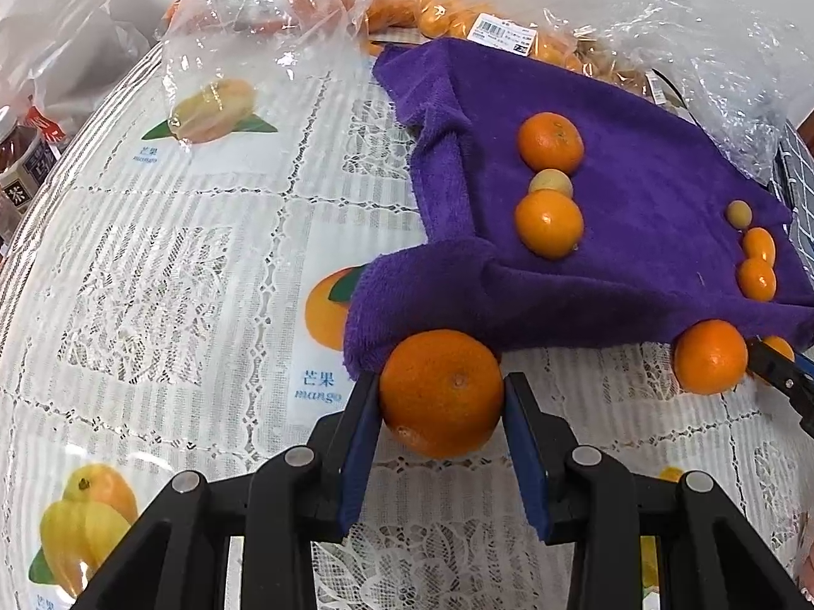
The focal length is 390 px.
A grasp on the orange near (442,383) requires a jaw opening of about 3.6 centimeters.
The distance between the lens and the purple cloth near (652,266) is 21.2 centimeters.
